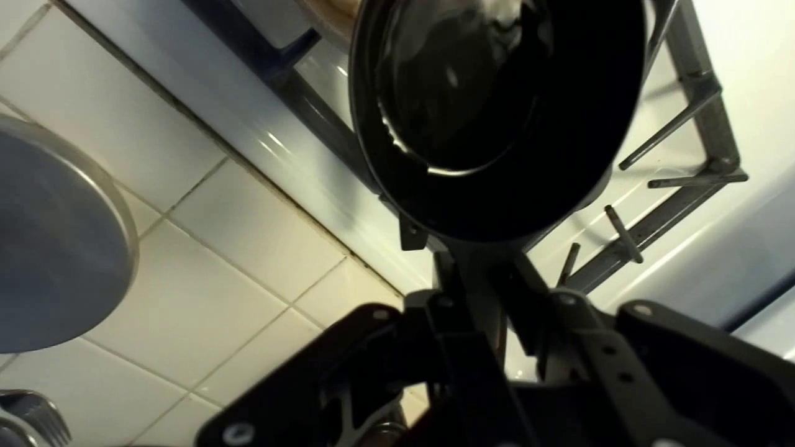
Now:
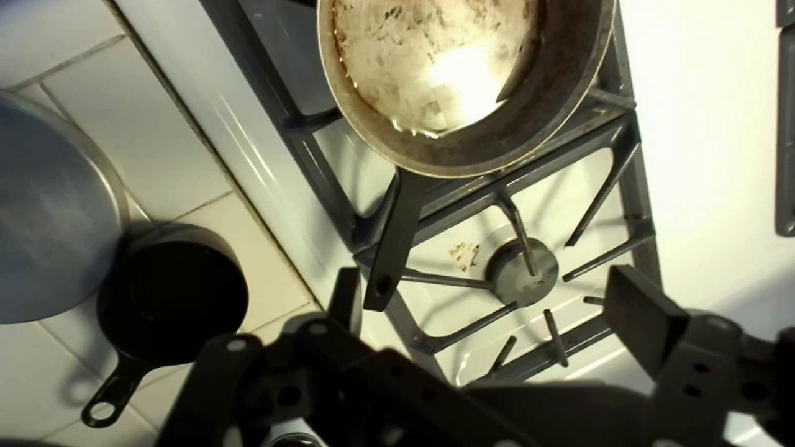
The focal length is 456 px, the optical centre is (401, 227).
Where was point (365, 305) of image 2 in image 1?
[404, 245]
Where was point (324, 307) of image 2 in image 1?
[364, 258]
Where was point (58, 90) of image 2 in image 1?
[9, 92]
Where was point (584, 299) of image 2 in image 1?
[648, 184]
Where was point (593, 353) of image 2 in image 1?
[668, 241]
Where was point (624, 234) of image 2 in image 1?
[682, 100]
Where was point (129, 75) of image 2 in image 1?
[76, 54]
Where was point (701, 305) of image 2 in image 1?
[787, 160]
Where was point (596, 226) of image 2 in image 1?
[647, 100]
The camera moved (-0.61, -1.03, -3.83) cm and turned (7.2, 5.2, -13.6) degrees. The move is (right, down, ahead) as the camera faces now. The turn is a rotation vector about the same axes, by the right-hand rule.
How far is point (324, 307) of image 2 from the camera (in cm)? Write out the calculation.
Match in image 1: (364, 258)
Lens distortion: small
With the camera's turn undone = (364, 258) rotated by (-7.2, -5.2, 13.6) degrees = (308, 302)
Disparity in x = 308 - 324 = -16 px
Pixels from centre = 308 - 401 = -93 px
Depth = (focal length · move right - pixels from centre · move ahead) / disparity = (456 · (-0.61) - (-93) · (-3.83)) / (-16) = (-278.16 - 356.19) / (-16) = -634.35 / (-16) = 39.6 cm
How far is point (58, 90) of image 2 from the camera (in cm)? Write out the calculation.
Match in image 1: (9, 92)
Lens distortion: small
With the camera's turn undone = (9, 92) rotated by (-7.2, -5.2, 13.6) degrees = (-10, 48)
Disparity in x = -10 - 58 = -68 px
Pixels from centre = -10 - 401 = -411 px
Depth = (focal length · move right - pixels from centre · move ahead) / disparity = (456 · (-0.61) - (-411) · (-3.83)) / (-68) = (-278.16 - 1574.13) / (-68) = -1852.29 / (-68) = 27.2 cm
